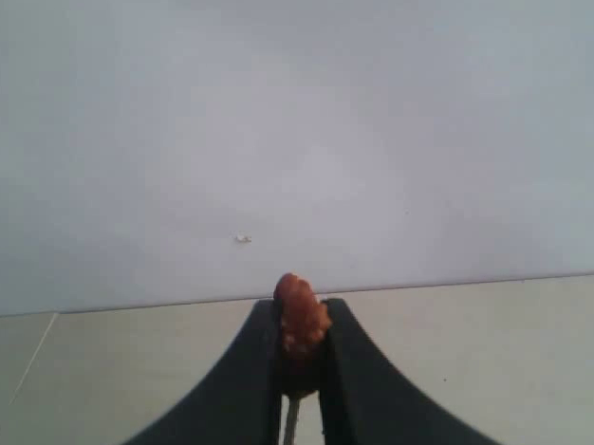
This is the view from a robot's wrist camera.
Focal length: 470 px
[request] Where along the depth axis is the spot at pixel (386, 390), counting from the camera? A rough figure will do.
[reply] That's 8cm.
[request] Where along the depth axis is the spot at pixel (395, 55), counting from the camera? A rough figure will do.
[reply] That's 27cm.
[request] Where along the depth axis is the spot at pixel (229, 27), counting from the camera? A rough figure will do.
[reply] That's 27cm.
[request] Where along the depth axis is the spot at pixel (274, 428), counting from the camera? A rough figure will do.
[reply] That's 10cm.
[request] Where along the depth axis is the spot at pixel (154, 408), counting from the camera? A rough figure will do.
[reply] That's 59cm.
